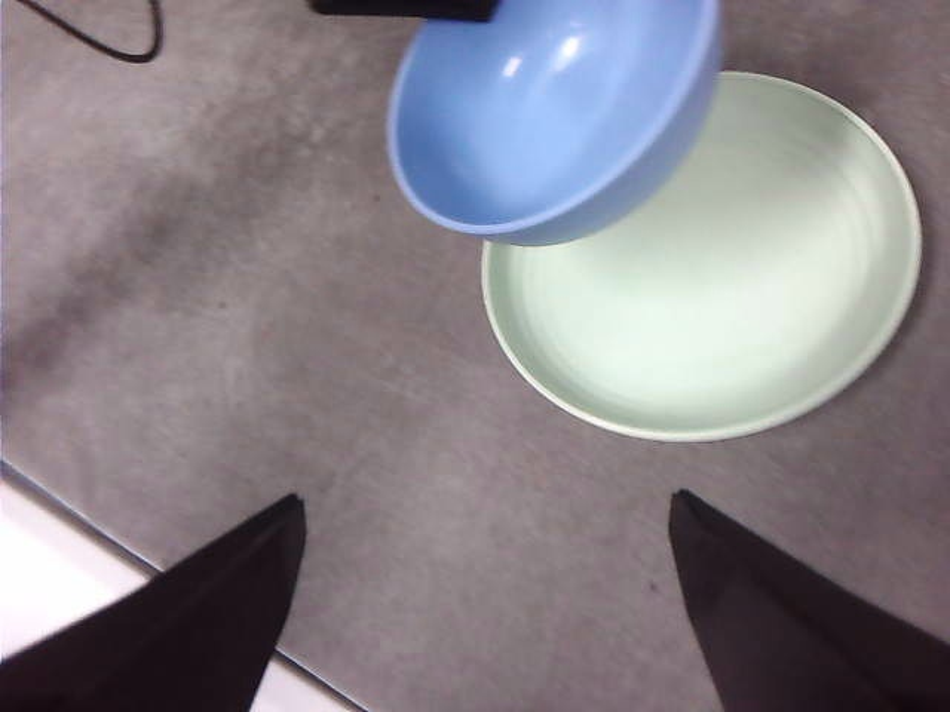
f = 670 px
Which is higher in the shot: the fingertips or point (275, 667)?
the fingertips
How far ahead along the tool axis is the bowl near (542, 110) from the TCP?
8.5 inches
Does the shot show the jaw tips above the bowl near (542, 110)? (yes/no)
no
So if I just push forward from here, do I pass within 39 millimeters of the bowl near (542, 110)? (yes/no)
no
